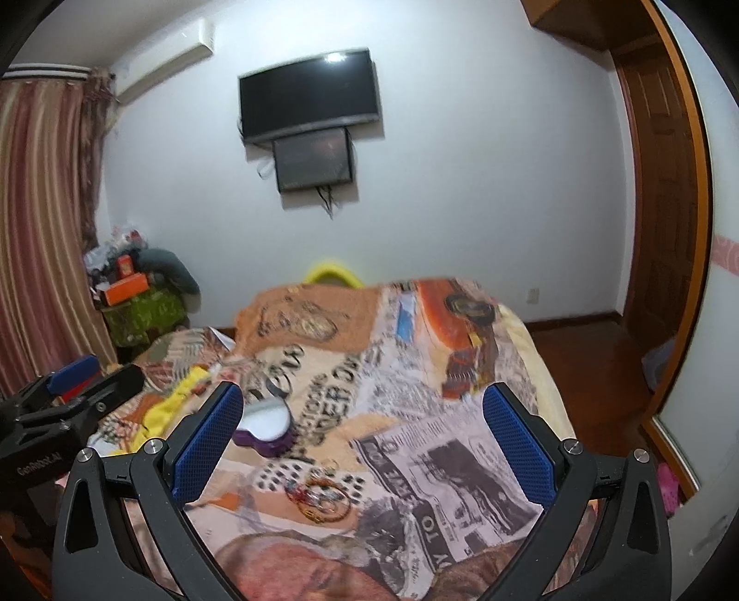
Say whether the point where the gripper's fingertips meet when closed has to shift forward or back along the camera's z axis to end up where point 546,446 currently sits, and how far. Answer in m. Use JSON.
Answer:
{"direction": "back", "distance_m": 0.060}

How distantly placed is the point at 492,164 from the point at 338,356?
133.1cm

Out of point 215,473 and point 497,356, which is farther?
point 497,356

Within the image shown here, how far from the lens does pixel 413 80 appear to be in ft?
3.705

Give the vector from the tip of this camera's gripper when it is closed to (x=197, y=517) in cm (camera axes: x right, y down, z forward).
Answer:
(-16.4, 17.6, 6.3)

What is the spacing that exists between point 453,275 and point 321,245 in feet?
2.456

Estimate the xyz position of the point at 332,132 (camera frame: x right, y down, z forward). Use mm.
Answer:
(-134, -847, 1214)

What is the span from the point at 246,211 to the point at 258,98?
0.650 m

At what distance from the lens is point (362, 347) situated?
631mm

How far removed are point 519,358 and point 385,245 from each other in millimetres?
1063

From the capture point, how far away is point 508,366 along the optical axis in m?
0.543

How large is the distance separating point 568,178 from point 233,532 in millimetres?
1966

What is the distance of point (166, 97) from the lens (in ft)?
3.827

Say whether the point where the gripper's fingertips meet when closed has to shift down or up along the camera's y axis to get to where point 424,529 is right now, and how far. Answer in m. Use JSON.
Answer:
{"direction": "down", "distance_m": 0.168}

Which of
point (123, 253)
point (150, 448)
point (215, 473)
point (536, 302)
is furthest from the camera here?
point (536, 302)

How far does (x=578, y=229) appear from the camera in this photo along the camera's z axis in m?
1.345

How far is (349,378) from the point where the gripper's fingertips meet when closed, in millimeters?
374

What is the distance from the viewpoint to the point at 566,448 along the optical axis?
0.065 metres

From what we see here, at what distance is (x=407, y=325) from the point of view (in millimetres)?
780

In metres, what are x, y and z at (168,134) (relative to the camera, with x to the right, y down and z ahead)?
(-1.226, -1.098, 1.274)

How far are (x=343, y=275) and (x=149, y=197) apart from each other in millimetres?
1444

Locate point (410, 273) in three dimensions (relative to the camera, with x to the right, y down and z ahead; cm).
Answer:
(27.5, -17.7, 154.6)

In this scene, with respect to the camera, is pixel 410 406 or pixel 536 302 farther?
pixel 536 302

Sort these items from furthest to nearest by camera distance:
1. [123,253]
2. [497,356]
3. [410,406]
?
[123,253]
[497,356]
[410,406]

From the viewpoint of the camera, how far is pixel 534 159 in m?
1.225

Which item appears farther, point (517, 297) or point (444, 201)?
point (517, 297)

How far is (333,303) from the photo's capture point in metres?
0.868
